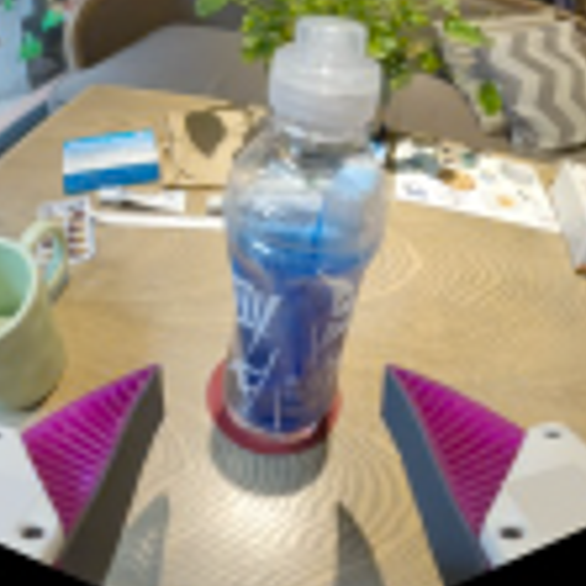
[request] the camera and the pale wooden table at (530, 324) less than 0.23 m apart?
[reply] no
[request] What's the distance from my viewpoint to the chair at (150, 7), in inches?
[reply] 48.4 in
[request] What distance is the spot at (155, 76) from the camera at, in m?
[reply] 1.048 m
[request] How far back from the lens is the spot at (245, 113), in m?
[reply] 0.516 m
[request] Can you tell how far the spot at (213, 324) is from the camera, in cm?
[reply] 35.4 cm
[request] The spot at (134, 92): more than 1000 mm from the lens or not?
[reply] no
